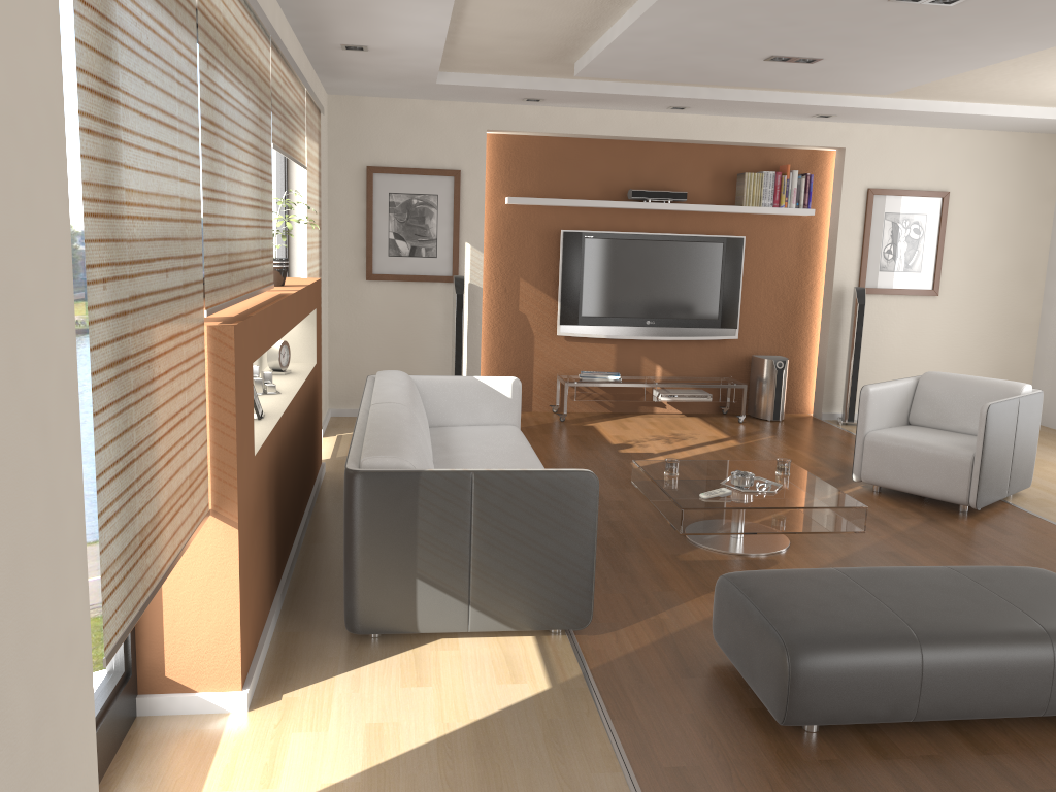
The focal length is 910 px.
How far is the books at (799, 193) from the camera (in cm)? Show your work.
Edge pixels: (801, 175), (798, 208)
Actual span ≈ 28.1 cm
Apparent span = sqrt((801 - 798)^2 + (208 - 175)^2) = 33 px
Distance from the camera = focal length * actual span / apparent span = 910 * 28.1 / 33 = 774.9 cm
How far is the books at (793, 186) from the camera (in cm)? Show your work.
Edge pixels: (794, 169), (791, 208)
Actual span ≈ 33.2 cm
Apparent span = sqrt((794 - 791)^2 + (208 - 169)^2) = 39 px
Distance from the camera = focal length * actual span / apparent span = 910 * 33.2 / 39 = 774.7 cm
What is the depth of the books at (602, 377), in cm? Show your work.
Edge pixels: (578, 376), (621, 377)
Actual span ≈ 35.7 cm
Apparent span = sqrt((621 - 578)^2 + (377 - 376)^2) = 43 px
Distance from the camera = focal length * actual span / apparent span = 910 * 35.7 / 43 = 755.5 cm
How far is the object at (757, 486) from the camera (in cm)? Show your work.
Edge pixels: (721, 481), (783, 487)
Actual span ≈ 31.0 cm
Apparent span = sqrt((783 - 721)^2 + (487 - 481)^2) = 62 px
Distance from the camera = focal length * actual span / apparent span = 910 * 31.0 / 62 = 455.0 cm
